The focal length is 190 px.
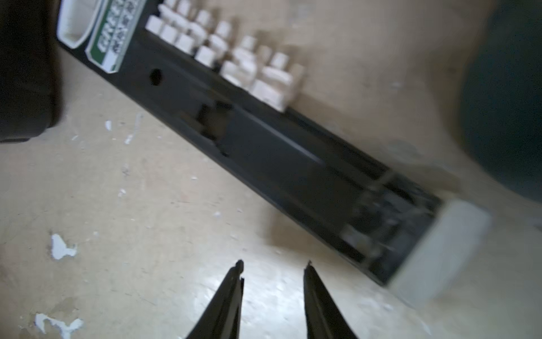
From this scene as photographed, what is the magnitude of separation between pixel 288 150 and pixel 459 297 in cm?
10.8

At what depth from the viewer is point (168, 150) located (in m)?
0.13

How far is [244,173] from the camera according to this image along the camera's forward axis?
102mm

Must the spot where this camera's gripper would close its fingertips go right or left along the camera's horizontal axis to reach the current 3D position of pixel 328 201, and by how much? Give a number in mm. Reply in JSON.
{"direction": "right", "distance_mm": 28}

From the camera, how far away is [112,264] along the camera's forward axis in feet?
0.48

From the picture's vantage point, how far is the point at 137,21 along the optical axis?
116 mm

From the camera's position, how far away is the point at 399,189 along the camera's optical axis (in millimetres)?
85

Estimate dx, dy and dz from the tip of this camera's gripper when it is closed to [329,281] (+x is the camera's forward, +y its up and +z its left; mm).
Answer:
(13, -9, -34)

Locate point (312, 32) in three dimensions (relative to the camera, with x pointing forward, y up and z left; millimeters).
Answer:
(105, 70, -24)

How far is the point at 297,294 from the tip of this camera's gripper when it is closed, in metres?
0.03

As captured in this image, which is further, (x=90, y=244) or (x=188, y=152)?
(x=90, y=244)

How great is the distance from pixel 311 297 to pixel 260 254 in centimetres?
4.5

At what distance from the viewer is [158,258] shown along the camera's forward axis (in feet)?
0.45

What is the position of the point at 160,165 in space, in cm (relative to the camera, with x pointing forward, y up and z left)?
(13.3, 0.2, 7.7)

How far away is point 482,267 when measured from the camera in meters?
0.09

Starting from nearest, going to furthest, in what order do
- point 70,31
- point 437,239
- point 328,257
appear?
point 437,239 → point 328,257 → point 70,31

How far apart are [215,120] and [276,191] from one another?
0.05m

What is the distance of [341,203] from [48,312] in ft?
0.87

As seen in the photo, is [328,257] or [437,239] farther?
[328,257]

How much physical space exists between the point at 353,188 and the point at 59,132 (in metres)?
0.23

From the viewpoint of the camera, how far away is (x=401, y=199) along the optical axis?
0.08 meters

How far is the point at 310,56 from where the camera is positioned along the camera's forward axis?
0.346 ft

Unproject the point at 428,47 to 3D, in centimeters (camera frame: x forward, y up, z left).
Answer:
(9.2, 5.5, -7.8)

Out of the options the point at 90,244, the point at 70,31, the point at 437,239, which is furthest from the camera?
the point at 90,244

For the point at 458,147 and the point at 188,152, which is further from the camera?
the point at 188,152

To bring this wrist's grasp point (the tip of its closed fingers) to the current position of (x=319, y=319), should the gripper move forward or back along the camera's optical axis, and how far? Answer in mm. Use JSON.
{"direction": "back", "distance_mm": 26}
